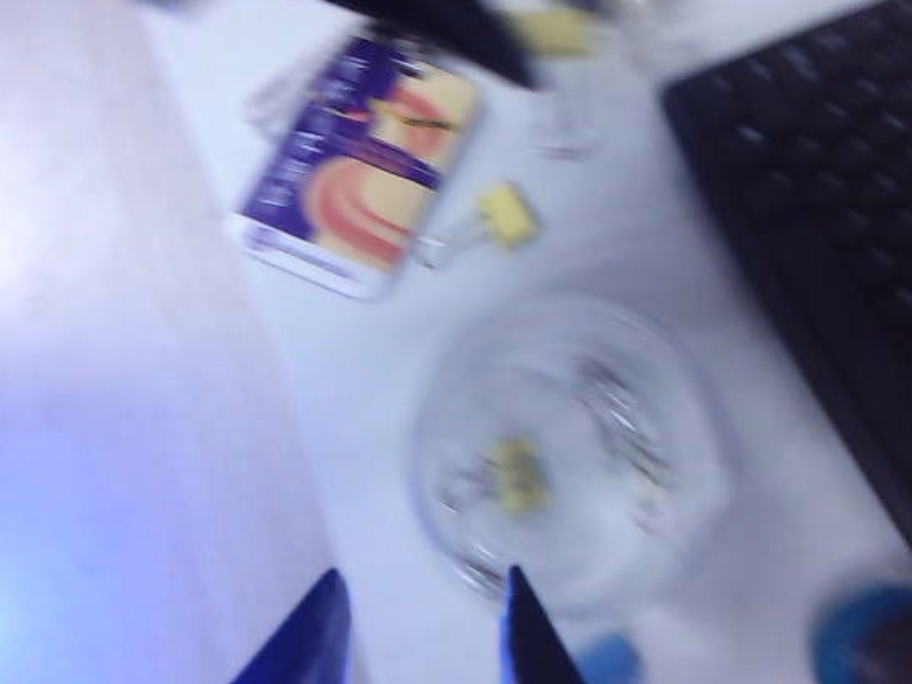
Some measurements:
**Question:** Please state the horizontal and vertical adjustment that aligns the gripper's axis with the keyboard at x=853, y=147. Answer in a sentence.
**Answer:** Shift 153mm right and 36mm down.

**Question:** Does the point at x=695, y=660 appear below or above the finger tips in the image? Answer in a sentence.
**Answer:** In the image, the point at x=695, y=660 is below the finger tips.

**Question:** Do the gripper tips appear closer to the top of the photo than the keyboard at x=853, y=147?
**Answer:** No.

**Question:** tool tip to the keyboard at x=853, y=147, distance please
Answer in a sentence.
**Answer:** The fingertips are 291mm from the keyboard.

